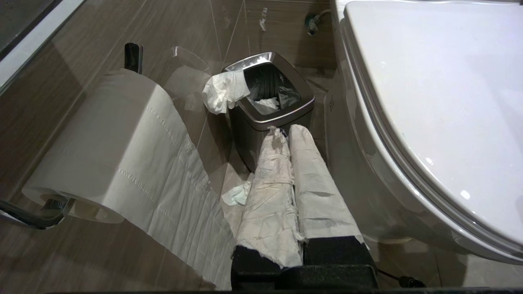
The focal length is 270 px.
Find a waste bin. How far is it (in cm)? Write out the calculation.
Position in the image: (280, 89)
Edge pixels: (231, 126), (297, 72)
Apparent span = √((297 − 231)² + (126 − 72)²) = 85 px
Real span ≈ 21.6 cm
Depth = focal length × real span ÷ apparent span = 270 × 21.6 ÷ 85 = 68.6 cm
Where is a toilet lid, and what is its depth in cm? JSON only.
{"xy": [436, 51], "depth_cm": 45.2}
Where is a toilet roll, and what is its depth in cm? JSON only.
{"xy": [120, 163], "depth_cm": 16.8}
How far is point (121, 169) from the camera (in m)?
0.167
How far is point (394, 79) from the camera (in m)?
0.418
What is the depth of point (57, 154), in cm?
15.6
